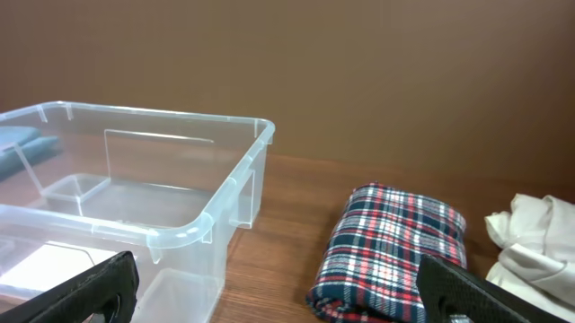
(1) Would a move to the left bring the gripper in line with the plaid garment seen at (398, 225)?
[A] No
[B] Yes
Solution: [A] No
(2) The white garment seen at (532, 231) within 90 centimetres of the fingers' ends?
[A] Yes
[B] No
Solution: [A] Yes
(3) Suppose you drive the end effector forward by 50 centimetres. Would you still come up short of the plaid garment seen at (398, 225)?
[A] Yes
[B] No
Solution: [B] No
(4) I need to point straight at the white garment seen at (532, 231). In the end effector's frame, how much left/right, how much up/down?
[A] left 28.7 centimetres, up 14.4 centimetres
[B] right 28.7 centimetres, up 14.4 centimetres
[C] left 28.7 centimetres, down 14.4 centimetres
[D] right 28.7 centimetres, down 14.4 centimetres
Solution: [D] right 28.7 centimetres, down 14.4 centimetres
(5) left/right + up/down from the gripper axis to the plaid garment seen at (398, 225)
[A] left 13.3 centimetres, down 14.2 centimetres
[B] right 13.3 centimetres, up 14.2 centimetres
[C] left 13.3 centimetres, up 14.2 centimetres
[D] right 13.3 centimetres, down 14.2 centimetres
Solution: [D] right 13.3 centimetres, down 14.2 centimetres
